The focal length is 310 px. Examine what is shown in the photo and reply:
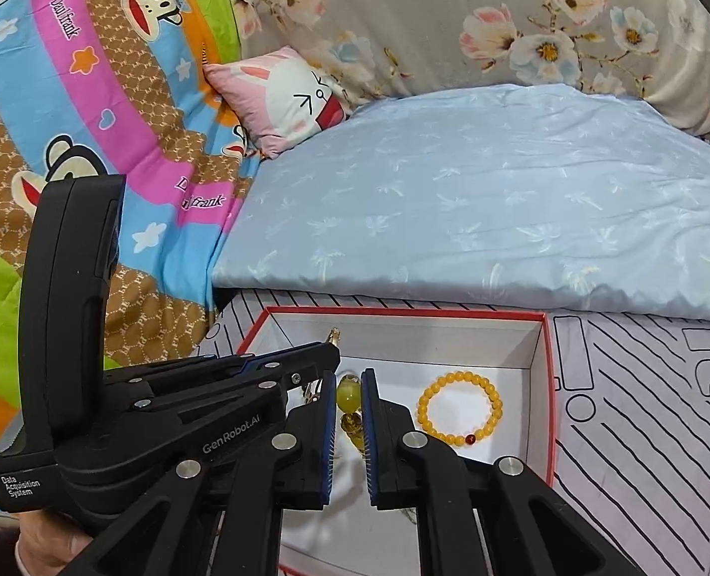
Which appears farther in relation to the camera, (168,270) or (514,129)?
(514,129)

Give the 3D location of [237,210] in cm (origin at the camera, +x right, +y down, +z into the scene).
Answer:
(-21.3, -14.5, 53.0)

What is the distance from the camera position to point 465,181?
39.4 cm

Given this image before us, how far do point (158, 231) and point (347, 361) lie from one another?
0.378m

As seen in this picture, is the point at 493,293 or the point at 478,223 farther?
the point at 478,223

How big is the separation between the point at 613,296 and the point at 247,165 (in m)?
0.739

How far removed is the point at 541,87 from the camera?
0.631 m

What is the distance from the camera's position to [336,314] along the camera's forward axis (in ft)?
0.801

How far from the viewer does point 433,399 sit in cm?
22.4

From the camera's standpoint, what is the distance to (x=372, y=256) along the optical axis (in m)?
0.326

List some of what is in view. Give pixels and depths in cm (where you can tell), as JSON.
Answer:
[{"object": "yellow bead strand", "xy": [348, 396]}, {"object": "striped mat", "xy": [648, 419]}, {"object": "cartoon monkey blanket", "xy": [97, 118]}, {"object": "orange bracelet", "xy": [460, 409]}, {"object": "box", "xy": [548, 394], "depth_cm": 14.3}, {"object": "pink rabbit cushion", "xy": [287, 98], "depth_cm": 72.4}]

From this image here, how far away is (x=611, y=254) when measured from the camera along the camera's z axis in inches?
8.88

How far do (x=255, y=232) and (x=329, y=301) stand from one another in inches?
7.40

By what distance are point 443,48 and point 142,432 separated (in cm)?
102.3

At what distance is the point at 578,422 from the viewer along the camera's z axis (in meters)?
0.169

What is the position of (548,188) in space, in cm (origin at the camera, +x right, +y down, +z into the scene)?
(25.1, -13.3, 33.4)

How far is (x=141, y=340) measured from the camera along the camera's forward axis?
1.219 feet
